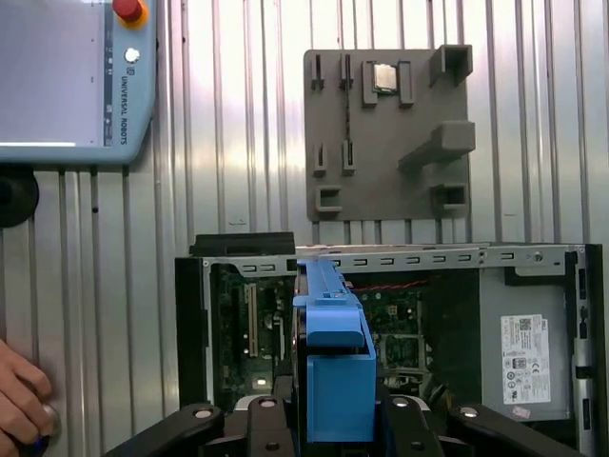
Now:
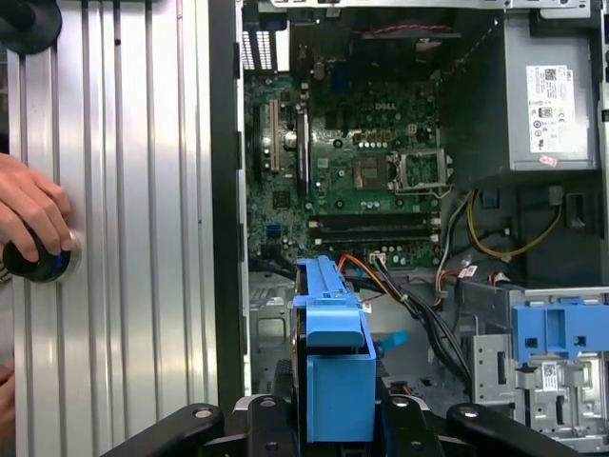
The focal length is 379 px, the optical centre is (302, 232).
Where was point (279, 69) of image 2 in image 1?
hidden
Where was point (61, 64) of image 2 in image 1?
[39, 235]
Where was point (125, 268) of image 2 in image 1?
[105, 441]
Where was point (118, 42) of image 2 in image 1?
[96, 210]
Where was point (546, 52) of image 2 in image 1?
[522, 299]
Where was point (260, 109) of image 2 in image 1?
[238, 289]
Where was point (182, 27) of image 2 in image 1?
[160, 196]
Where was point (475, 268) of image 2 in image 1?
out of view
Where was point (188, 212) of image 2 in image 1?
[169, 385]
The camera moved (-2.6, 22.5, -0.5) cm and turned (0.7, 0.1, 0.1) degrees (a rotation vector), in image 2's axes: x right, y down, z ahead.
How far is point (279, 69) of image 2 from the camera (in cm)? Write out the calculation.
Same point in image 1: hidden, so can't triangulate
Depth: about 45.6 cm
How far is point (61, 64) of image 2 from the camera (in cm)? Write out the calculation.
Same point in image 1: (39, 235)
Lens distortion: small
With the camera's turn undone = (39, 235) rotated by (-0.7, -0.1, -0.1) degrees = (38, 240)
Disparity in y = 240 - 64 = 176 px
Pixels from centre = 240 - 232 = 8 px
Depth = (focal length * move down - pixels from centre * move ahead) / disparity = (379 * 22.5 - 8 * (-0.5)) / 176 = (8527.5 - (-4)) / 176 = 8531.5 / 176 = 48.5 cm
